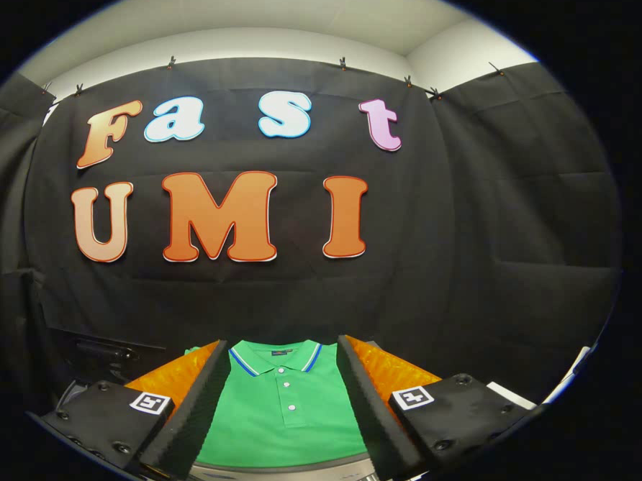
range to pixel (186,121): 65.4 centimeters.
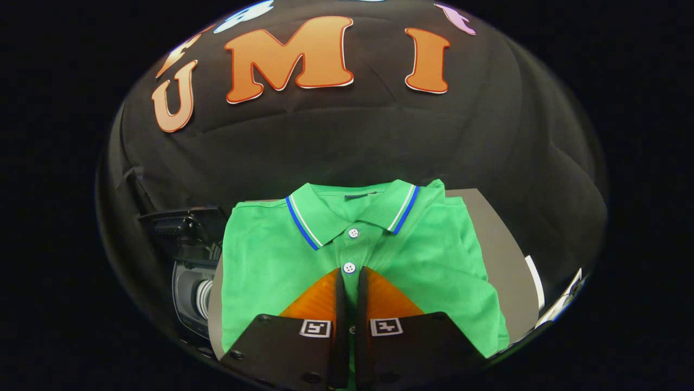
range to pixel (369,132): 56.3 centimeters.
